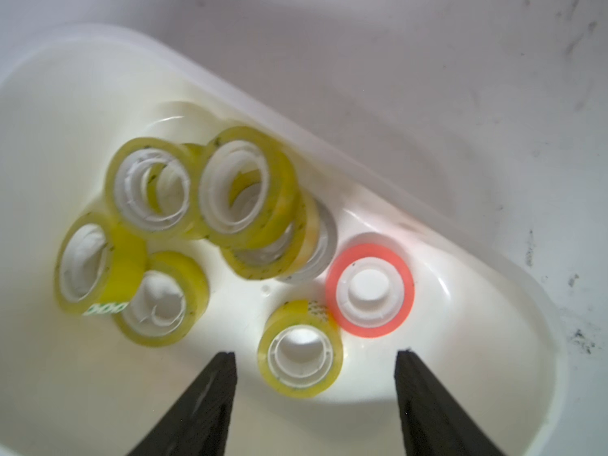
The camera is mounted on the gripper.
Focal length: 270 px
Q: Do I correct left or right to get aligned with the roll seen at (102, 256)?
A: left
Q: Depth reading at the tape seen at (300, 348) in millimetres? Just the number.
A: 170
Q: how far till the fingertips are even with the roll seen at (102, 256)
In millimetres, please. Just the number.
A: 61
Q: Tell me the sideways distance I'd have to cover to line up with the tape seen at (300, 348). In millimetres, please. Just the number. Positive means right.
A: -9
